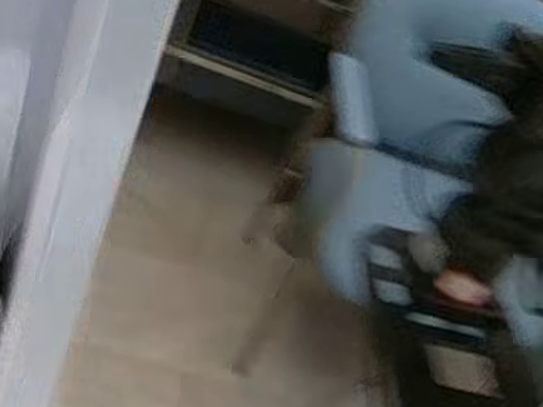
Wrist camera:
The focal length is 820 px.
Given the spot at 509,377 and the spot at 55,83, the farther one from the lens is the spot at 509,377.
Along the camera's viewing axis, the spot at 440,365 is 0.7 m out.
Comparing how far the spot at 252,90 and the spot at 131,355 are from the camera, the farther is the spot at 252,90.
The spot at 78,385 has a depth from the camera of 1.5 m.
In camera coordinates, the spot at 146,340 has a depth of 1.7 m.
